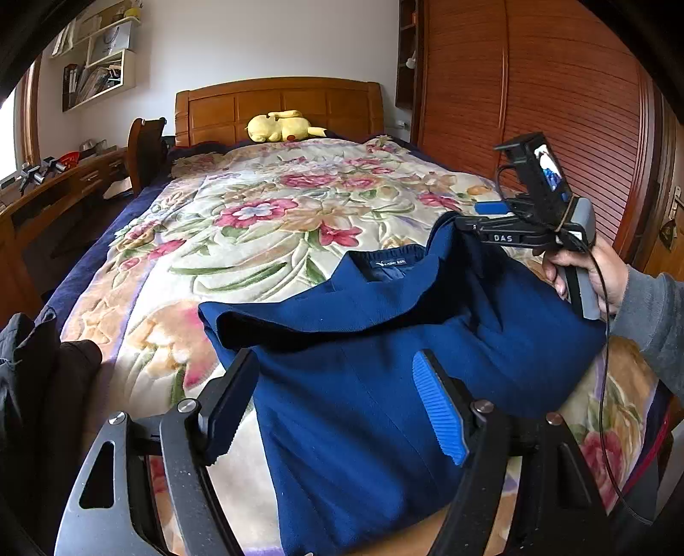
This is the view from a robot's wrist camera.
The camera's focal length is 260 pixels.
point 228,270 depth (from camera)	39.2 centimeters
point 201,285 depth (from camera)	35.6 centimeters
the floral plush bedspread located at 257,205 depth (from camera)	62.4 centimeters
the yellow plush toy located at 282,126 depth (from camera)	126.4 centimeters
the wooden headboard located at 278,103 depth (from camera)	132.5 centimeters
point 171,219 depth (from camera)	57.7 centimeters
